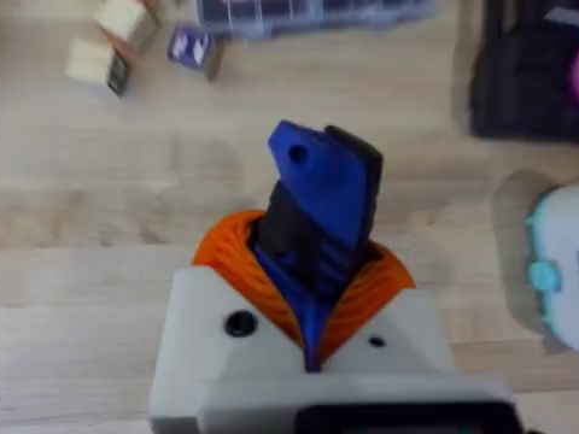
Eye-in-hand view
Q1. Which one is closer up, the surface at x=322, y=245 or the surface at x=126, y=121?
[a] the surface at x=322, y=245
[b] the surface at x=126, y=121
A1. a

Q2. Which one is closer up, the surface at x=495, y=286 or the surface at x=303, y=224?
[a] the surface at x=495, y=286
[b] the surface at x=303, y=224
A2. b

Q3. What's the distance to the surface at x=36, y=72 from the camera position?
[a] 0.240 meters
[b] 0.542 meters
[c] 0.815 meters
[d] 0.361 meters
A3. d

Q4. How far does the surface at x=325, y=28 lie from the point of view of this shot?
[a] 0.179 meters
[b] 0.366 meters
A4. b

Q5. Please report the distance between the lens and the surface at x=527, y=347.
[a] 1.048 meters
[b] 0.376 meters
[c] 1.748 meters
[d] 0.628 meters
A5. b

